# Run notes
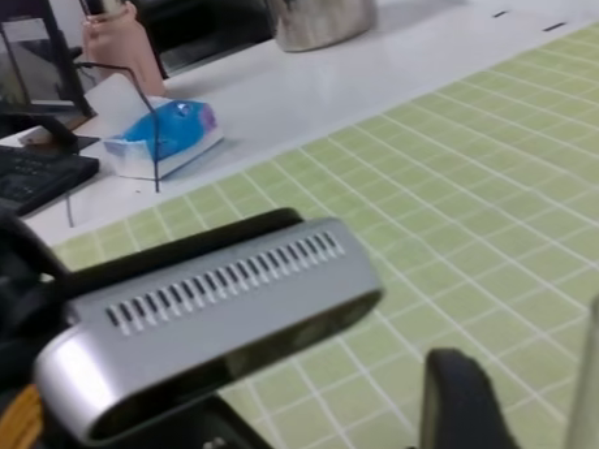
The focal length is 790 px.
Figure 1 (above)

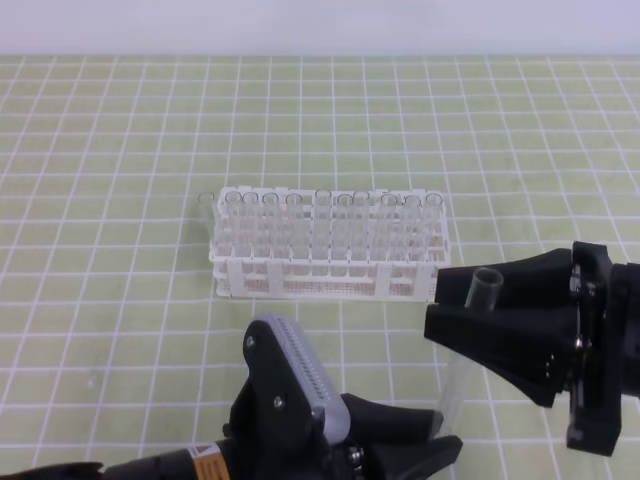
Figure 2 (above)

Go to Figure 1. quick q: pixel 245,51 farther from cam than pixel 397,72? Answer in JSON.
{"answer": true}

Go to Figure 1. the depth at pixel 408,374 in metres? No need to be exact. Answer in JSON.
{"answer_m": 0.56}

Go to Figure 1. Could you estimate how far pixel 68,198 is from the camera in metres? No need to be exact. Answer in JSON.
{"answer_m": 1.11}

